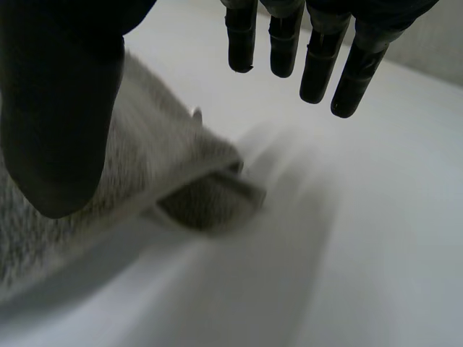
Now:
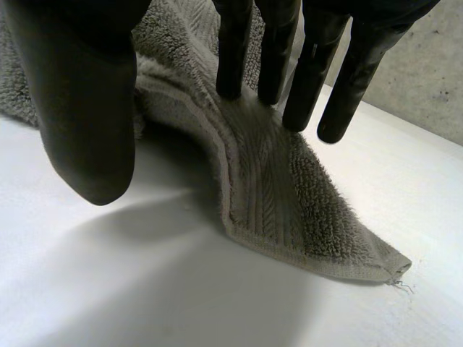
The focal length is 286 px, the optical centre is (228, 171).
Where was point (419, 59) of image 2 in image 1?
out of view
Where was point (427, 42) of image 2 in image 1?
out of view
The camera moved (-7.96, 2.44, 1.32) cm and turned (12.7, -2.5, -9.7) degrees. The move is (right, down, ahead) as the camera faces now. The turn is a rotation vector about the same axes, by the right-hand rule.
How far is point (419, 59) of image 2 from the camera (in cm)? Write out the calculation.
Match in image 1: out of view, so can't triangulate
Estimated depth ≈ 56.6 cm
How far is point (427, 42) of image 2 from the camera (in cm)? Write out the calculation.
Match in image 1: out of view, so can't triangulate
Estimated depth ≈ 55.2 cm
